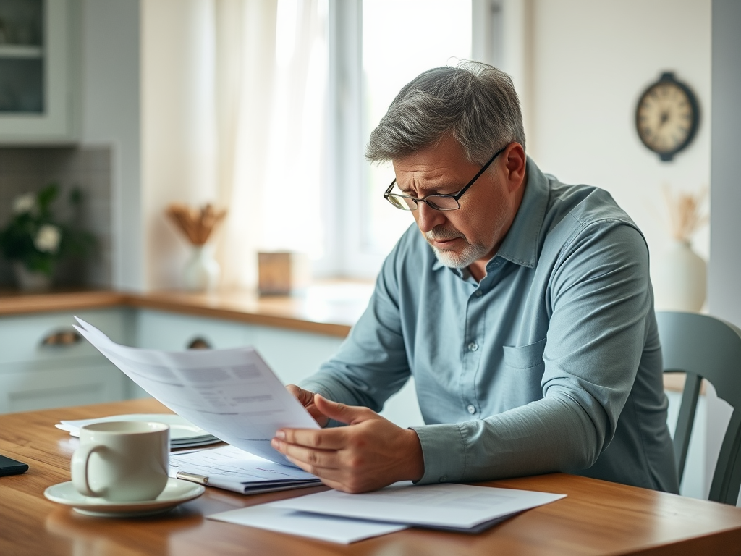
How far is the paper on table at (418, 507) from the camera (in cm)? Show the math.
Edges: (274, 505), (564, 496)
Actual size ≈ 33.3 cm
Apparent size = sqrt((564 - 274)^2 + (505 - 496)^2) = 290 px
Focal length ≈ 970 px
Depth = focal length * actual size / apparent size = 970 * 33.3 / 290 = 111.4 cm
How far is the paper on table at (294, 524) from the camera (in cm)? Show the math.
Edges: (208, 516), (405, 527)
Actual size ≈ 21.3 cm
Apparent size = sqrt((405 - 208)^2 + (527 - 516)^2) = 197 px
Depth = focal length * actual size / apparent size = 970 * 21.3 / 197 = 104.9 cm
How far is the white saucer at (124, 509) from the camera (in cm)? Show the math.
Edges: (46, 497), (205, 491)
Actual size ≈ 17.9 cm
Apparent size = sqrt((205 - 46)^2 + (497 - 491)^2) = 159 px
Depth = focal length * actual size / apparent size = 970 * 17.9 / 159 = 109.2 cm
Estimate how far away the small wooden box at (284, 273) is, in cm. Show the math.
Edges: (258, 273), (309, 273)
Actual size ≈ 17.4 cm
Apparent size = 309 - 258 = 51 px
Depth = focal length * actual size / apparent size = 970 * 17.4 / 51 = 330.9 cm
